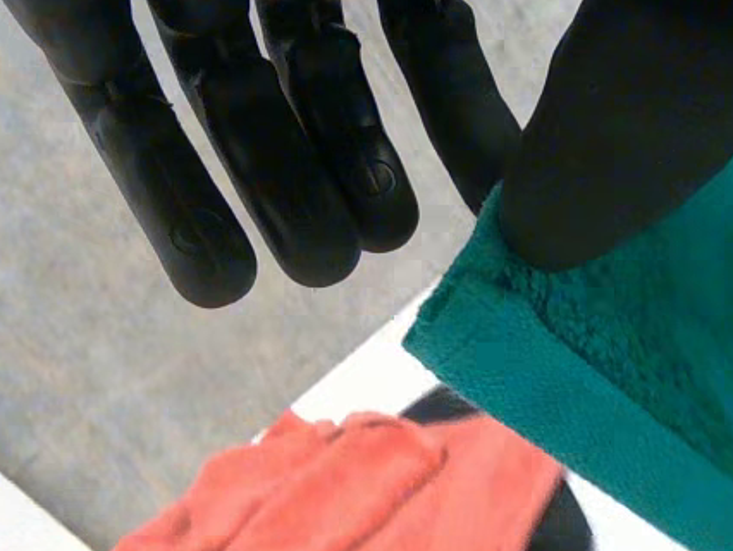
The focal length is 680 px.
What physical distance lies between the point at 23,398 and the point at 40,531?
13.0 centimetres

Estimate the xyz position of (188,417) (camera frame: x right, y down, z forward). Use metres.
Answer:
(-0.186, 0.149, 0.711)

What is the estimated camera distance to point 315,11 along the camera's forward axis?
137mm

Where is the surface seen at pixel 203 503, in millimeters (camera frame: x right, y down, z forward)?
(-117, 165, 487)

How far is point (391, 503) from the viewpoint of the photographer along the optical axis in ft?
1.266

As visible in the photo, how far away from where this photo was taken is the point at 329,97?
0.446 ft

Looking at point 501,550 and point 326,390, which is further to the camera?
point 326,390

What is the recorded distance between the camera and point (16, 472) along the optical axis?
0.684 metres

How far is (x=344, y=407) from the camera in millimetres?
628

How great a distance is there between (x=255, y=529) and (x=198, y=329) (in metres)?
0.327

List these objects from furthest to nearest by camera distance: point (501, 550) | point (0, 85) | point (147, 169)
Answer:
point (0, 85)
point (501, 550)
point (147, 169)

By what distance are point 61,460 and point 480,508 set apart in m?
0.511

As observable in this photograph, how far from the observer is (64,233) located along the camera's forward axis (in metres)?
0.657

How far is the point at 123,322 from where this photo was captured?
0.682 m

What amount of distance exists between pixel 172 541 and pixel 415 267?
39.6 centimetres

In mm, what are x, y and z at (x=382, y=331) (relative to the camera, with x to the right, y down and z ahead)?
(18, 61, 726)

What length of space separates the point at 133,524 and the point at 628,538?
1.904ft

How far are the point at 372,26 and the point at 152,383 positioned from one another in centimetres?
42.5

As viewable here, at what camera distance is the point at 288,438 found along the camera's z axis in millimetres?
547

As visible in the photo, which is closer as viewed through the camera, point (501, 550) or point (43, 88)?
point (501, 550)

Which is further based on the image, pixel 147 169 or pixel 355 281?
pixel 355 281

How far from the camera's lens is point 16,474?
68.4 cm

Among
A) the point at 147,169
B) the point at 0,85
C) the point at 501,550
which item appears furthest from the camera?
the point at 0,85
